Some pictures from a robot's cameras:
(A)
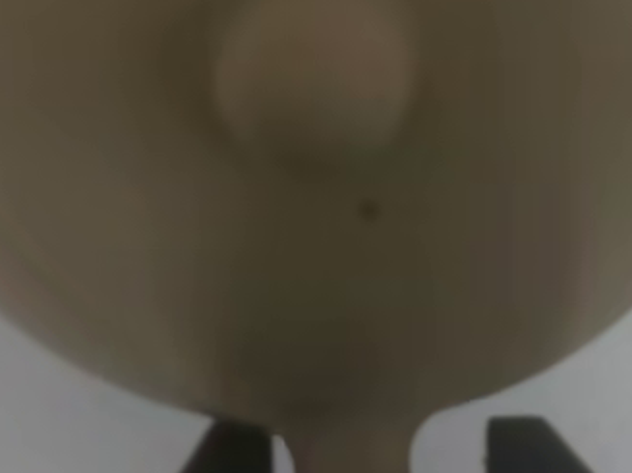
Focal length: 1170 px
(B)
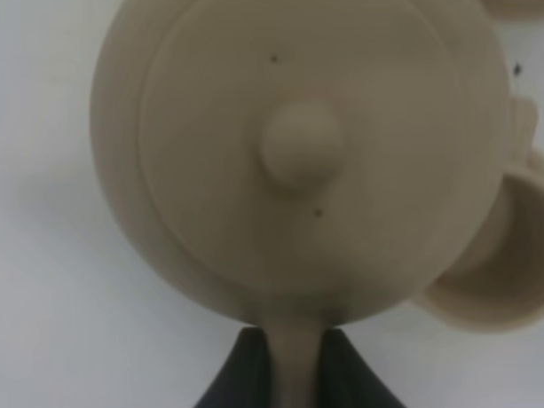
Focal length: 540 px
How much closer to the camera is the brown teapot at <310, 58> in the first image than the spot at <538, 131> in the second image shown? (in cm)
10.6 centimetres
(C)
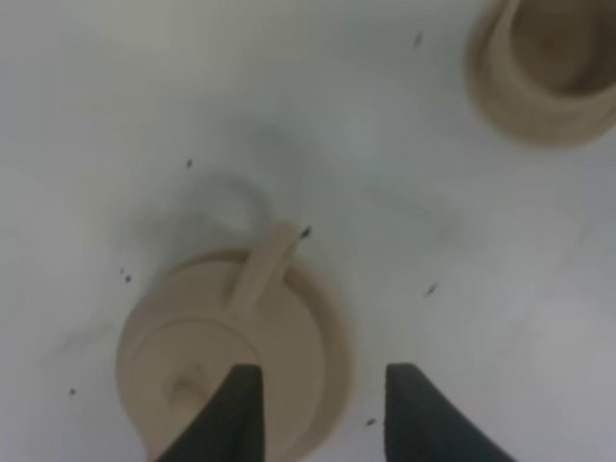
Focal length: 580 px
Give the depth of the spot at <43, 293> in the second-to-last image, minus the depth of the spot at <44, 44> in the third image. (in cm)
-5.8 centimetres
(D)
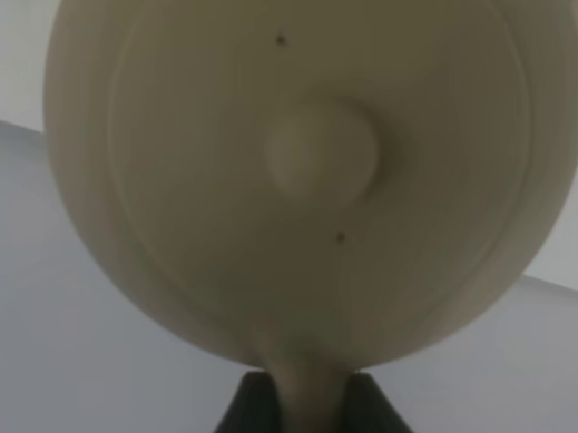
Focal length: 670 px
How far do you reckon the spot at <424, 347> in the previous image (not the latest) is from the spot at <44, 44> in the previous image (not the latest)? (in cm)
23.9 centimetres
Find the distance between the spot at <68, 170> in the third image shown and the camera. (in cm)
30.2 centimetres
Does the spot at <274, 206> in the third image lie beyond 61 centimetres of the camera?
nope
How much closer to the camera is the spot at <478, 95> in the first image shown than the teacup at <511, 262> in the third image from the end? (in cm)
10.7 centimetres
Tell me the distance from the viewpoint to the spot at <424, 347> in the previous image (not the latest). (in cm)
26.9 centimetres
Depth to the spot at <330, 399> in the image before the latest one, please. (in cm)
28.1 centimetres
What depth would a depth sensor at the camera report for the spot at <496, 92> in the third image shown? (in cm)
25.9 centimetres
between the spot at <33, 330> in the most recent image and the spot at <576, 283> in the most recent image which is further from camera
the spot at <576, 283> in the most recent image
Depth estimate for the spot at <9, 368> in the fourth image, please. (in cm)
37.1 centimetres
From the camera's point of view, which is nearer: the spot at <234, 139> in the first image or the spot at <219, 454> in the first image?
the spot at <234, 139> in the first image
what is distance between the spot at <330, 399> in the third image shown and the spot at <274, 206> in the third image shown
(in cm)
9.7 centimetres
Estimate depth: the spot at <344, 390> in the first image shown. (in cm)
9.7 centimetres
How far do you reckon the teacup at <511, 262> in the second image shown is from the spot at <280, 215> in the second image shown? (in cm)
11.8 centimetres
